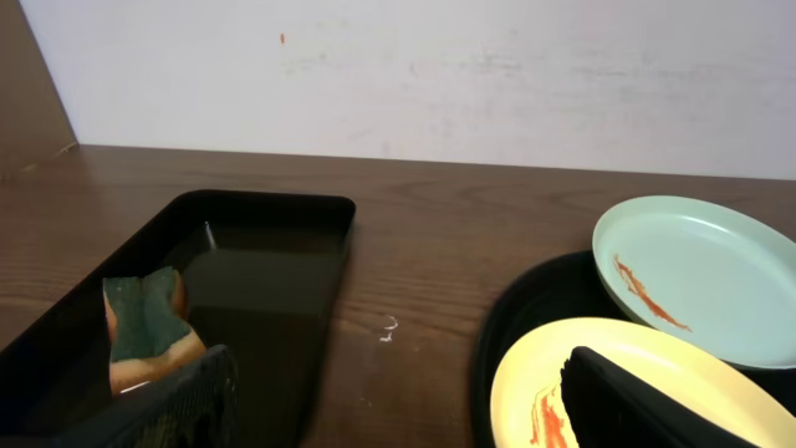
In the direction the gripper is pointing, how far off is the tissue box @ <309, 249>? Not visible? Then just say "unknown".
unknown
In camera terms, does the TCP go up or down to point at the yellow plate @ <535, 381>? Not visible? Then just say "unknown".
Down.
